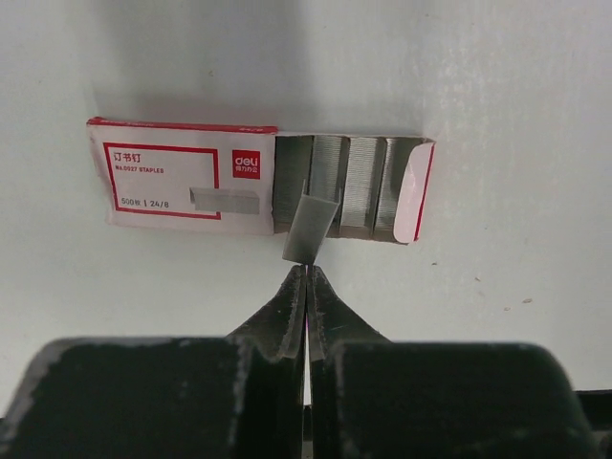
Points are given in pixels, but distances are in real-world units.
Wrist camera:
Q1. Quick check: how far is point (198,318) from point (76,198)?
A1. 7.3 cm

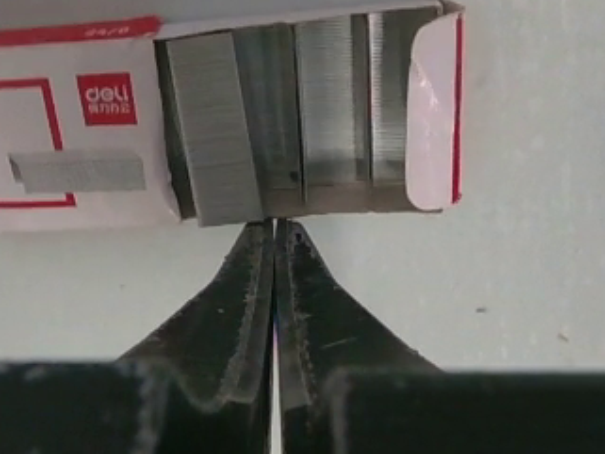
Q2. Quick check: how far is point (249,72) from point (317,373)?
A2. 7.1 cm

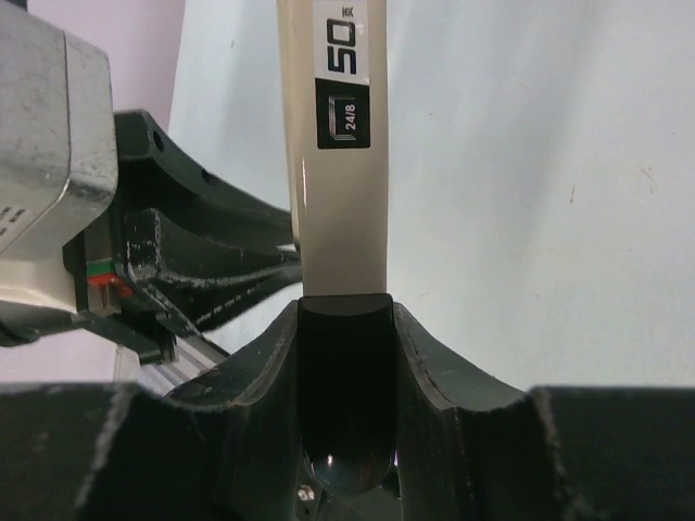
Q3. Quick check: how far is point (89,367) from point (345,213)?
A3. 62.0 cm

